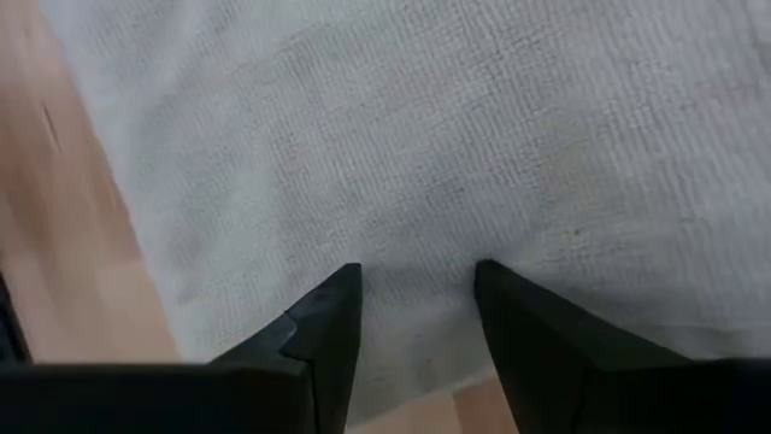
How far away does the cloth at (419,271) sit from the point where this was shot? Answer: 11.0 centimeters
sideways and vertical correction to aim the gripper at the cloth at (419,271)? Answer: left 0.0 centimeters / up 0.2 centimeters
